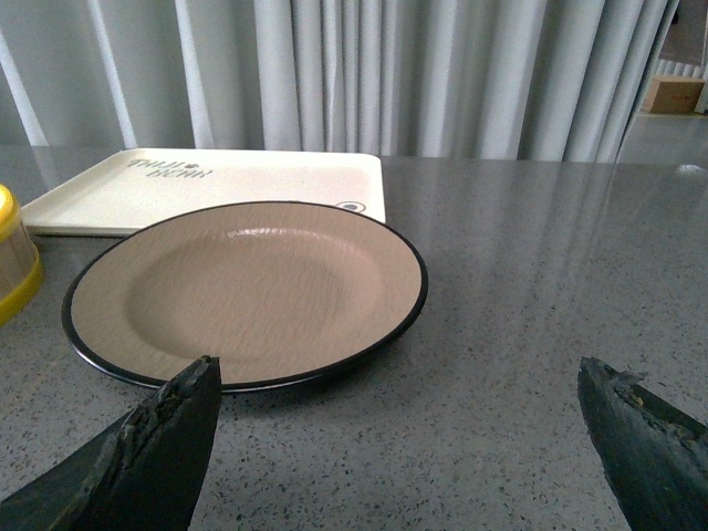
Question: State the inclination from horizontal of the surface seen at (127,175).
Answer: Roughly 0°.

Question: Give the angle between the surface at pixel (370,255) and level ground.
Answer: Roughly 36°.

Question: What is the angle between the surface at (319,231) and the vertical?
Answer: Roughly 56°.

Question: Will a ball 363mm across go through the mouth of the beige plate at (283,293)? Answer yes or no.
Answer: No.

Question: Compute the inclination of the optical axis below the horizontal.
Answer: Roughly 29°.

